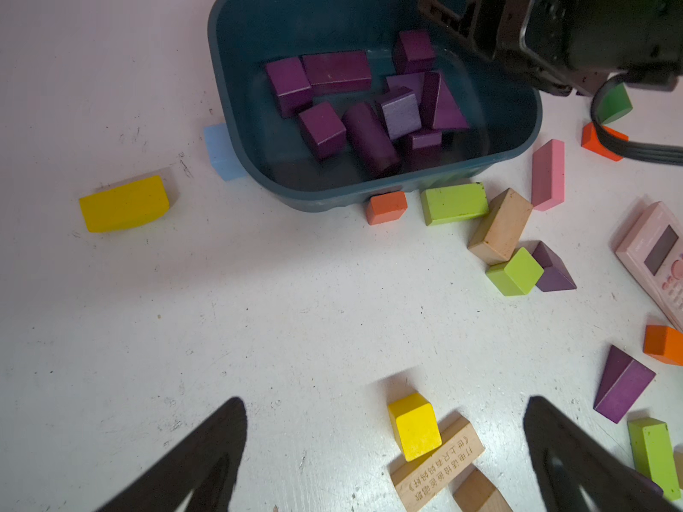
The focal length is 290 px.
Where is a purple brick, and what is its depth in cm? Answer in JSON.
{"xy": [290, 86], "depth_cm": 23.1}
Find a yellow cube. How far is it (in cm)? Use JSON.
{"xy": [413, 421], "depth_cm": 20.8}
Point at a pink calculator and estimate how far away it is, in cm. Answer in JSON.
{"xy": [655, 252], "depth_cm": 30.0}
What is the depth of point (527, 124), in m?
0.244
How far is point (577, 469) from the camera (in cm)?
7.1
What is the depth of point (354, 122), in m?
0.243
